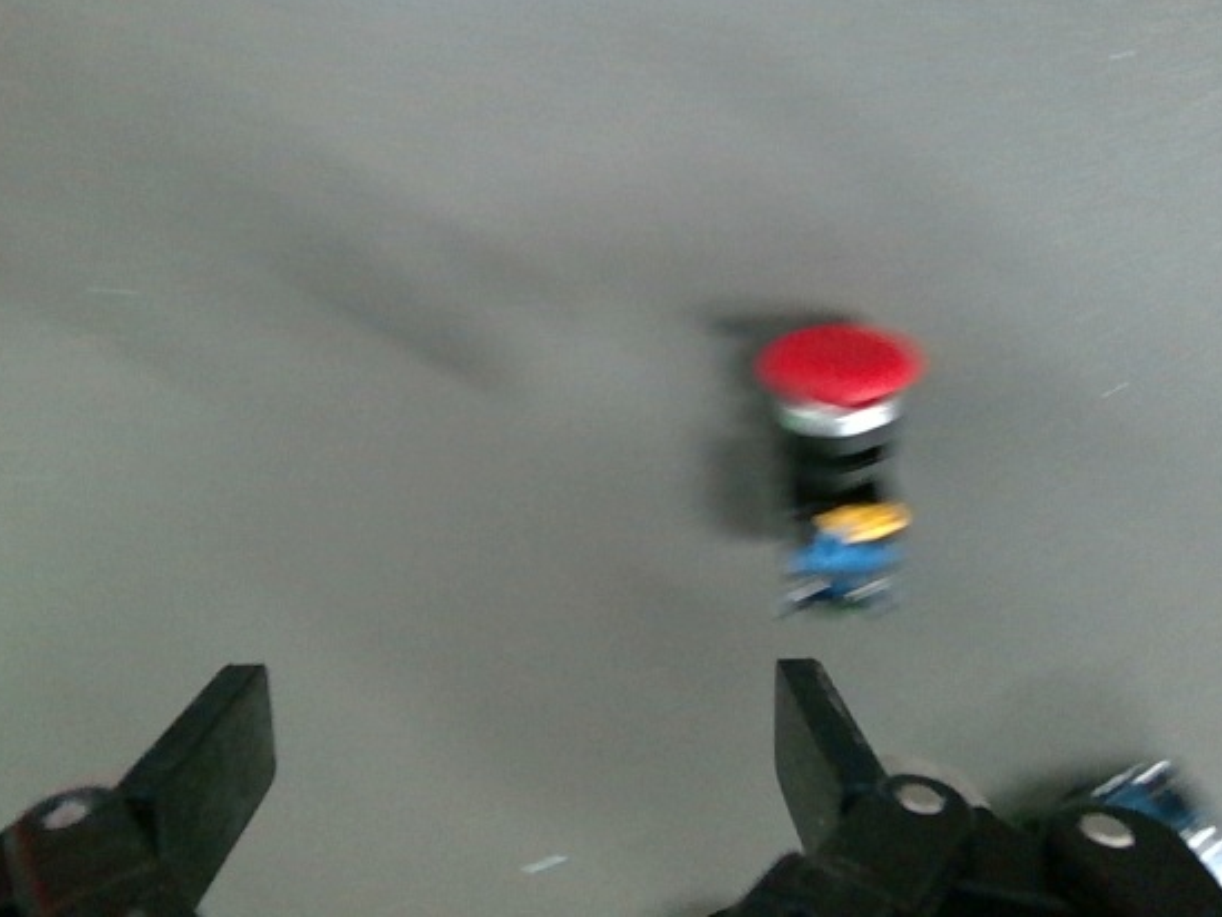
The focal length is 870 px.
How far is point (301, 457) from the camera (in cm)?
28.4
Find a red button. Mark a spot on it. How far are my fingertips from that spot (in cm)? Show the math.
Where the fingertips would meet: at (527, 718), depth ≈ 16.4 cm
Red button: at (849, 366), depth ≈ 22.0 cm
Ahead = object depth − fingertip depth = 22.0 − 16.4 = 5.6 cm
Right of the fingertips ≈ 7.9 cm
Down from the fingertips ≈ -6.9 cm
Distance = √(ahead² + right² + down²) = √(5.6² + 7.9² + (-6.9)²) = 11.9 cm
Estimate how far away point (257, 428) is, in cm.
28.0
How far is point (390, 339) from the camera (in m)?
0.261
